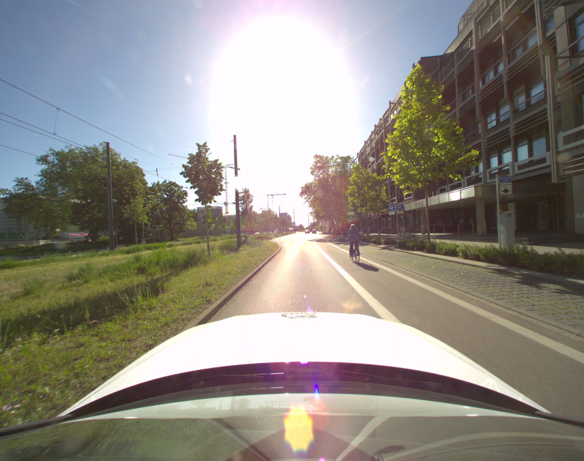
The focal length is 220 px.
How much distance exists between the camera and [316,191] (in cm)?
4369

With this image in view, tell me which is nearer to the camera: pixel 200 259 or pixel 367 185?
pixel 200 259

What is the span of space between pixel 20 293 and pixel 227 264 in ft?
18.1

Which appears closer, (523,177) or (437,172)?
(437,172)

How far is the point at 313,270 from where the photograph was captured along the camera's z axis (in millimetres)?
8215

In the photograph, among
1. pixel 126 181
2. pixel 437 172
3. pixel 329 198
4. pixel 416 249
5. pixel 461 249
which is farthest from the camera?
pixel 329 198

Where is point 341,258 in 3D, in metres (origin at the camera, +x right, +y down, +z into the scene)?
(2.44, 1.54, 11.66)

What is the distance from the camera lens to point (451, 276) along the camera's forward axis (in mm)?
6419

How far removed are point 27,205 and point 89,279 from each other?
58913 millimetres

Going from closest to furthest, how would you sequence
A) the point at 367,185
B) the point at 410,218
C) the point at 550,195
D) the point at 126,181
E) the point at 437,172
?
the point at 437,172, the point at 550,195, the point at 367,185, the point at 410,218, the point at 126,181

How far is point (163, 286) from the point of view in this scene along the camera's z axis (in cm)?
546

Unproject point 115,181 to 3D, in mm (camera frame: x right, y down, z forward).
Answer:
(-31256, -8121, 37786)

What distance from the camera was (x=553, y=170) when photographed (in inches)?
443

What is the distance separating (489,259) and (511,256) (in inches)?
29.3

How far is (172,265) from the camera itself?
9.22 meters

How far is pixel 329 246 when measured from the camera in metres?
20.1

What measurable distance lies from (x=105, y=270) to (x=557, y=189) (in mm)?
24119

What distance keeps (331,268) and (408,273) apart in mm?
2648

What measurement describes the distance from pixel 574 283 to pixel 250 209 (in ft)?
67.3

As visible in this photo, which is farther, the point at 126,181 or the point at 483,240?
the point at 126,181

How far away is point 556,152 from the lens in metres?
11.2

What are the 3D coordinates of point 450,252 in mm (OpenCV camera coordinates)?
(7094, 1062, 10038)

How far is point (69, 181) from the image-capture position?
41946 millimetres
